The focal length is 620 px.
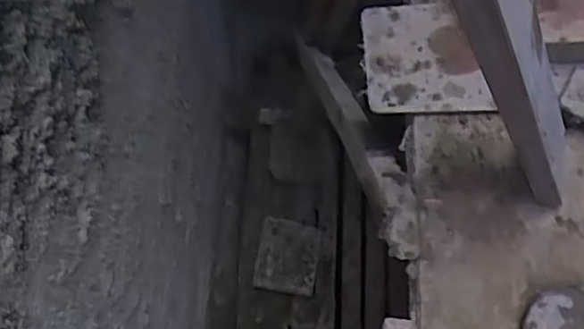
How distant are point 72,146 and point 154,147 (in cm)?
42.4

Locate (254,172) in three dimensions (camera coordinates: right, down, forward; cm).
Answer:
(-12.3, 2.5, 204.3)

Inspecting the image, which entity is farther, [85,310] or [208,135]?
[208,135]

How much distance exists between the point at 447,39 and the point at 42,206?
1.633ft

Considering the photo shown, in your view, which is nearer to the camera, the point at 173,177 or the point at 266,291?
the point at 173,177

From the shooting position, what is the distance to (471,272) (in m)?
0.661

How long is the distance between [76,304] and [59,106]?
28.2 cm

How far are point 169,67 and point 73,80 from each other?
49.2cm

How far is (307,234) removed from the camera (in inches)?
75.78

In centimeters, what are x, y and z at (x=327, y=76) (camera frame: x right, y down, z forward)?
(6.5, -16.1, 112.8)

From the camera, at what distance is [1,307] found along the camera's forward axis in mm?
597

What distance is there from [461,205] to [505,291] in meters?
0.103

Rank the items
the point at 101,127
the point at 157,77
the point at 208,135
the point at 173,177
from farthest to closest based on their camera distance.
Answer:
the point at 208,135, the point at 173,177, the point at 157,77, the point at 101,127

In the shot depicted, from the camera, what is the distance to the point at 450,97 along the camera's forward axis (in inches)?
27.74

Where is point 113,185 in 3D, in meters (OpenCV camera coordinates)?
(-0.273, 0.032, 0.945)

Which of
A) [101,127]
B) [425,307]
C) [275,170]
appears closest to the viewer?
[425,307]

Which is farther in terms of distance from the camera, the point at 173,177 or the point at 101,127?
the point at 173,177

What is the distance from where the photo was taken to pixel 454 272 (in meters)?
0.659

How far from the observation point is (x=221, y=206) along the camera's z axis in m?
1.978

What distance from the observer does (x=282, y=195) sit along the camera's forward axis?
2044 mm

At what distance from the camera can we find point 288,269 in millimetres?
1909

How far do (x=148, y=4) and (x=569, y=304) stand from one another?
31.15 inches

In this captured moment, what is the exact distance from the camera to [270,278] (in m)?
1.909
